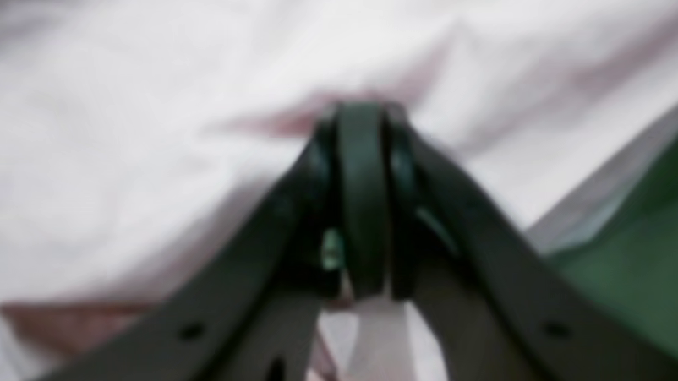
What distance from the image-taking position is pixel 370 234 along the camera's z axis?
0.10 m

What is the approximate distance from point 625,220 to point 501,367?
0.287 feet

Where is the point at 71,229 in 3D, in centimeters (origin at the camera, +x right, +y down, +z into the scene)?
(-10.1, 1.4, 18.5)

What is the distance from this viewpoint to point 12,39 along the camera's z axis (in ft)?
0.64

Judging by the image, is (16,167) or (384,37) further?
(16,167)

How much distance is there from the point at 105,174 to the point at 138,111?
0.03 m

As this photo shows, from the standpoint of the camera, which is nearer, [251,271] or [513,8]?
[251,271]

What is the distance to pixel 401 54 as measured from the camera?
0.14 meters

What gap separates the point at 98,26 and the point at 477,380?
0.610ft

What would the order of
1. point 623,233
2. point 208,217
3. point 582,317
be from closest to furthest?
point 582,317
point 623,233
point 208,217

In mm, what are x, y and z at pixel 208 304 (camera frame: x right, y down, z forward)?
(-18, 16, 66)

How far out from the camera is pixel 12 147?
0.640ft

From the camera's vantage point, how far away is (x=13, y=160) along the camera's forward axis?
0.639 ft

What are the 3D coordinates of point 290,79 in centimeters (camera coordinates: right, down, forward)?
(-1.6, -3.7, 15.6)

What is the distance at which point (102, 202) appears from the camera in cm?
18.2

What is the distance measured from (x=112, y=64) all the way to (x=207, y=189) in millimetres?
66

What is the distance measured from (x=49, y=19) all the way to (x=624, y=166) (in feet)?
0.70

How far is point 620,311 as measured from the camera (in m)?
0.13

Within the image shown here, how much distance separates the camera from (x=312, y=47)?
0.15 m

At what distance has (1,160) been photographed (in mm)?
196

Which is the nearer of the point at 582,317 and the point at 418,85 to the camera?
the point at 582,317

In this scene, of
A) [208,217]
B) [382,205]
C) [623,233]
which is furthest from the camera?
[208,217]

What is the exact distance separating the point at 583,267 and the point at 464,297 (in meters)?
0.07
